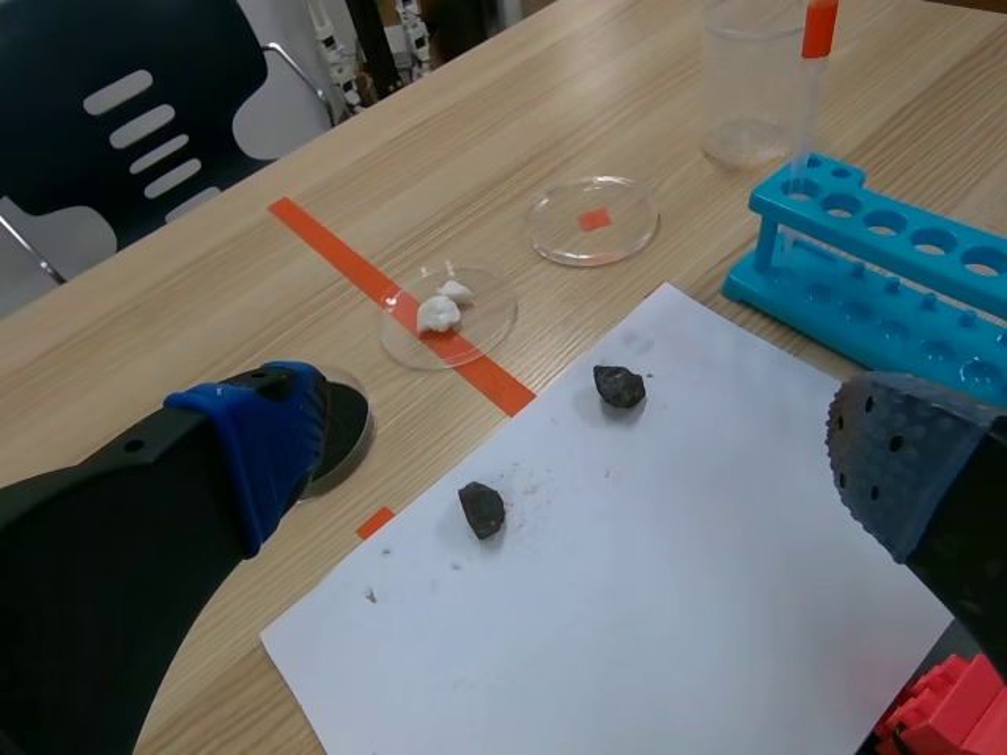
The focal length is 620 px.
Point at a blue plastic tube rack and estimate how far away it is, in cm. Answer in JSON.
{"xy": [892, 326], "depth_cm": 32.2}
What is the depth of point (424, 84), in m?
0.605
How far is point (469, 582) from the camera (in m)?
0.288
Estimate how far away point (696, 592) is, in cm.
26.8
